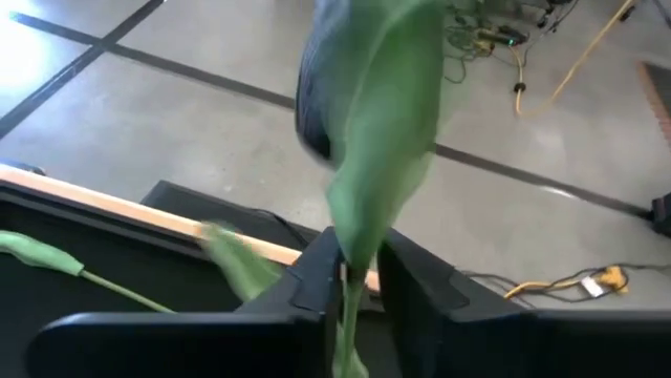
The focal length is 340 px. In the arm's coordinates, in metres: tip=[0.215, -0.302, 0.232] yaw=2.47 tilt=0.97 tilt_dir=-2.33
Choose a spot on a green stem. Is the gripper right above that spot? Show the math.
Green stem: pixel (351, 268)
Where the gripper would land: (366, 243)
Gap right in the picture ~ -0.008 m
Gap up in the picture ~ -0.014 m
Picture right, in the arm's axes = (cos(yaw), sin(yaw)) = (cos(2.47), sin(2.47)) = (-0.783, 0.622)
Picture up, in the arm's axes = (-sin(yaw), cos(yaw)) = (-0.622, -0.783)
Move = gap right * picture right + gap up * picture up = -0.008 * (-0.783, 0.622) + (-0.014) * (-0.622, -0.783) = (0.015, 0.006) m
New position = tip + move = (0.215, -0.302) + (0.015, 0.006) = (0.230, -0.296) m
Length of the move = sqrt(0.015**2 + 0.006**2) = 0.016 m
Lined up (within 0.02 m)? 0.016 < 0.02, so yes
